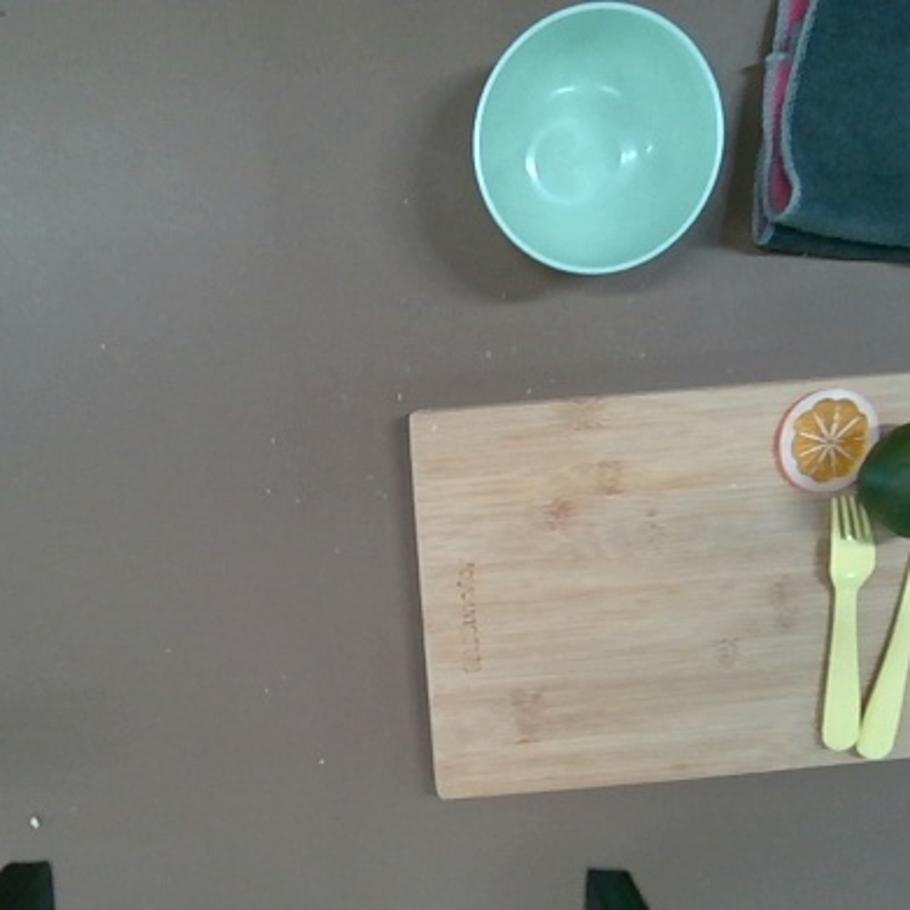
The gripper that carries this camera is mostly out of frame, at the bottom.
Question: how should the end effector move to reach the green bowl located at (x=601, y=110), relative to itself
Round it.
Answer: 12 centimeters to the right, 25 centimeters up, 32 centimeters forward

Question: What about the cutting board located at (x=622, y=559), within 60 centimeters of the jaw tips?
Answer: yes

